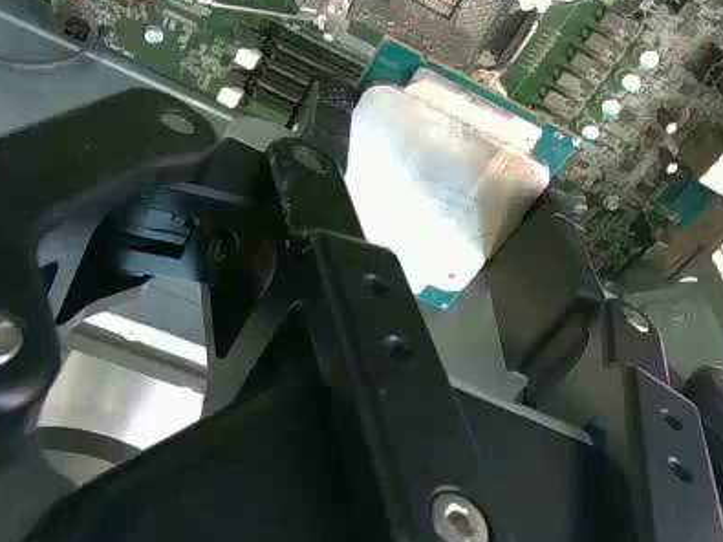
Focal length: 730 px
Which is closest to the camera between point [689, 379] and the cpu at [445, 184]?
It's point [689, 379].
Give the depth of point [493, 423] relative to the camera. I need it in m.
0.087 m.
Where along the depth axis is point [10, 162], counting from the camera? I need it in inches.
I'd say 3.2 in.
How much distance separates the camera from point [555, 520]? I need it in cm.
It's about 7.8 cm away.
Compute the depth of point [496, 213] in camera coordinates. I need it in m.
Roughly 0.148 m from the viewpoint.
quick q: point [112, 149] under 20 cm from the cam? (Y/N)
Y
